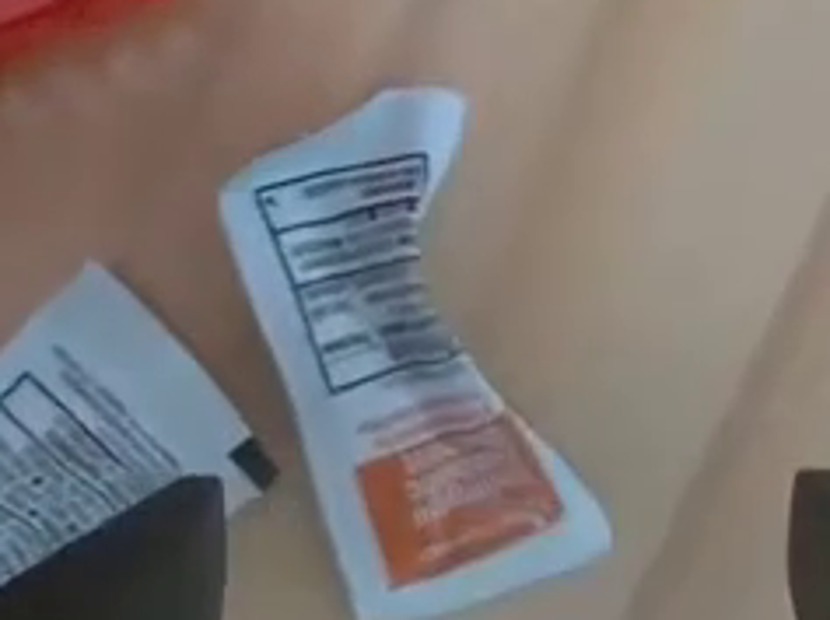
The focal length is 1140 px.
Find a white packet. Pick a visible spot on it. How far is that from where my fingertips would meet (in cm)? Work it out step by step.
Where the fingertips would meet: at (524, 518), depth ≈ 10.9 cm
White packet: at (457, 506), depth ≈ 12.8 cm
Forward = object depth - fingertip depth = 12.8 - 10.9 = 1.9 cm
Right of the fingertips ≈ -0.6 cm
Down from the fingertips ≈ 0.2 cm
Total distance = √(forward² + right² + down²) = √(1.9² + (-0.6)² + 0.2²) = 2.0 cm
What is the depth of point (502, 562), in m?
0.13
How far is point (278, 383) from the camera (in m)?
0.13
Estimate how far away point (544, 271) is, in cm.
13.3
